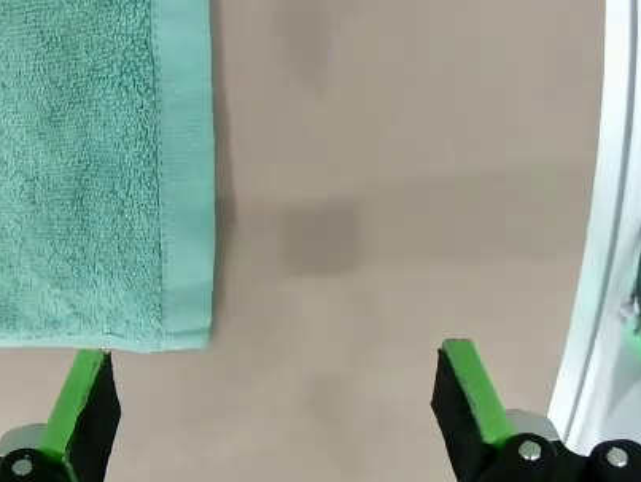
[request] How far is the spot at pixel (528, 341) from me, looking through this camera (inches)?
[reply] Close to 9.1 inches.
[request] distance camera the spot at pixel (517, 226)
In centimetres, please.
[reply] 20.8 centimetres from the camera.
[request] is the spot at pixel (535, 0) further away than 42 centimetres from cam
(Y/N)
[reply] N
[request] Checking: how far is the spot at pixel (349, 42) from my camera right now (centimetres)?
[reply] Around 17.6 centimetres.
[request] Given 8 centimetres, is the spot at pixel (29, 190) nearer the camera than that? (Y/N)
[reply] N
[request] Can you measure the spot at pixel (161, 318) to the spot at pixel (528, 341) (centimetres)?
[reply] Roughly 14.9 centimetres.
